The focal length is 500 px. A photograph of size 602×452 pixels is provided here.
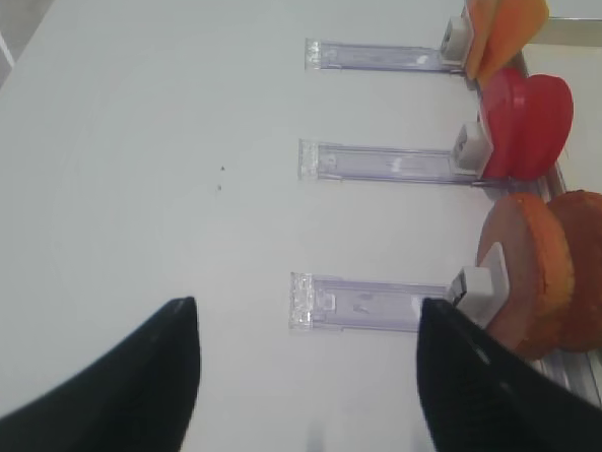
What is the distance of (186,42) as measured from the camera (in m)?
0.50

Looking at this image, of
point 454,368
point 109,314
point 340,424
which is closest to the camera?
point 454,368

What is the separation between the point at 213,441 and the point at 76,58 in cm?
37.9

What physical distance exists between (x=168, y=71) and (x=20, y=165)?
0.15m

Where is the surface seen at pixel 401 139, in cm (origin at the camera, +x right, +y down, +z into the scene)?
(8.7, -7.5, 42.7)

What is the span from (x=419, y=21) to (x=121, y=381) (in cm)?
52.3

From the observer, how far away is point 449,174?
1.332 feet

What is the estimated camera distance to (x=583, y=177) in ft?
1.33

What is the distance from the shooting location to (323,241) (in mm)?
370

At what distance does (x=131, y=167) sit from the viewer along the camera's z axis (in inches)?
16.05

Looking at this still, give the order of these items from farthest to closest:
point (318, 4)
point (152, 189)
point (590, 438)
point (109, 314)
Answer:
point (318, 4) > point (152, 189) > point (109, 314) > point (590, 438)

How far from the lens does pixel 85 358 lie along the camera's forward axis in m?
0.32

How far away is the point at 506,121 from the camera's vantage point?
1.163 feet

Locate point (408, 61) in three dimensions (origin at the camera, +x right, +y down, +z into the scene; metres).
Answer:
(0.106, -0.162, 0.484)

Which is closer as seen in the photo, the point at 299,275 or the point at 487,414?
the point at 487,414

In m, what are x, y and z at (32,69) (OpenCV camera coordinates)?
(-0.254, -0.149, 0.472)

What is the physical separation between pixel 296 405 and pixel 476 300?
0.13 meters

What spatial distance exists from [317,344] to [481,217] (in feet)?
0.54

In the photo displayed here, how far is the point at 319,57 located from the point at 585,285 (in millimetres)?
321

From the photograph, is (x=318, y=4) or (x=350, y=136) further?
(x=318, y=4)

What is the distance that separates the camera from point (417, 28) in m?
0.51

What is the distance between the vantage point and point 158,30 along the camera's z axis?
50.5 cm
